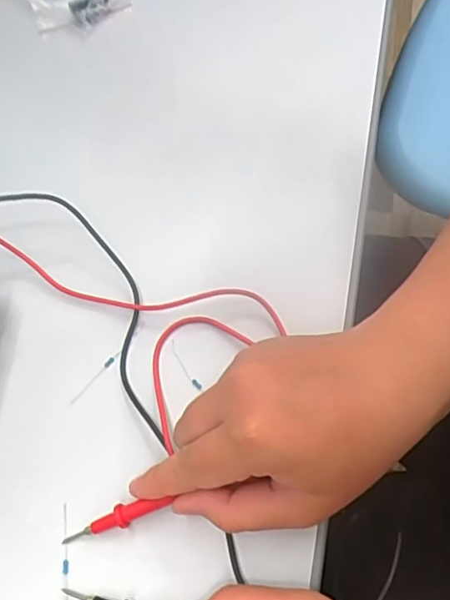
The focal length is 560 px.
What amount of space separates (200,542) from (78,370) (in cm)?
11.0

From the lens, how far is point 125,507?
0.259 m

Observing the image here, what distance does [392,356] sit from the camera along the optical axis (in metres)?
0.234

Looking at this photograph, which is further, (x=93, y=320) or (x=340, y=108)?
(x=340, y=108)

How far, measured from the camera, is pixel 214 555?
258 millimetres

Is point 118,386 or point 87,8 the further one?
point 87,8

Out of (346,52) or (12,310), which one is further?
(346,52)

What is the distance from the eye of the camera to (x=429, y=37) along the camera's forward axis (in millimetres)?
657

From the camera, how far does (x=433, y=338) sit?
242 millimetres

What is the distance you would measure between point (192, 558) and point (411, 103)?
0.572 metres

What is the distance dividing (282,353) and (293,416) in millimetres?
34

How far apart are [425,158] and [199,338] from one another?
0.472 metres

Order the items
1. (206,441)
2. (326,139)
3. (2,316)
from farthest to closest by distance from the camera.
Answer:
(326,139), (2,316), (206,441)

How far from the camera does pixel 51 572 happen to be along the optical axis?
0.259 m

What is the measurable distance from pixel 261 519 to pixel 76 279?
0.171 meters

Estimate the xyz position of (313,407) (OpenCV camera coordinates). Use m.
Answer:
(0.035, 0.042, 0.215)

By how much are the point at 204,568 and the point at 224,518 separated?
0.037 m

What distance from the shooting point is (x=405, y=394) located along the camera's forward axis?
22.6 centimetres

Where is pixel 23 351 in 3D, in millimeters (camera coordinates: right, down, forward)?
(-110, 29, 305)

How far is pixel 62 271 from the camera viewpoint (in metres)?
0.323

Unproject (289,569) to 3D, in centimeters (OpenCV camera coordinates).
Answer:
(3.0, 12.7, 25.6)

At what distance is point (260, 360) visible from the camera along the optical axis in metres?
0.231

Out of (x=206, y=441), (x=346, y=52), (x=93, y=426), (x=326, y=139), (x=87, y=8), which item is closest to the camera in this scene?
(x=206, y=441)
